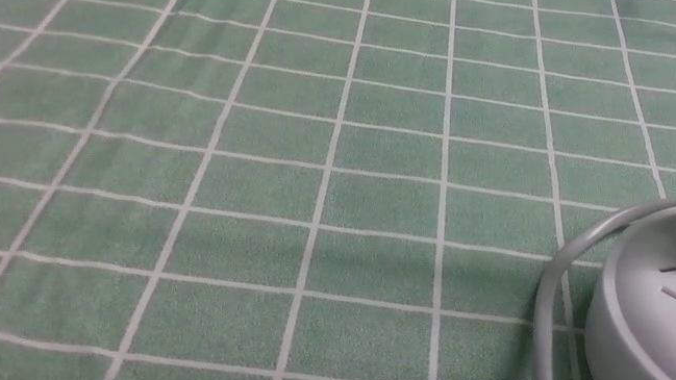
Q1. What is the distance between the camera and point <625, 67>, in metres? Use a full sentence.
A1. The camera is separated from point <625, 67> by 0.497 m.

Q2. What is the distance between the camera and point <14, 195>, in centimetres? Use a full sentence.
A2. Looking through the camera, point <14, 195> is about 36.9 cm away.

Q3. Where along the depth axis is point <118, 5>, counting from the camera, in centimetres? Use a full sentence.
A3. The estimated depth of point <118, 5> from the camera is 50.7 cm.

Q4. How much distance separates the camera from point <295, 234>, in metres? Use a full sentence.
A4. Point <295, 234> has a depth from the camera of 0.360 m.

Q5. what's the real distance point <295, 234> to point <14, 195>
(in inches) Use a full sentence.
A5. distance from point <295, 234> to point <14, 195> is roughly 4.1 in

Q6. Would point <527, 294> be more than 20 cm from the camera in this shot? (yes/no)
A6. yes

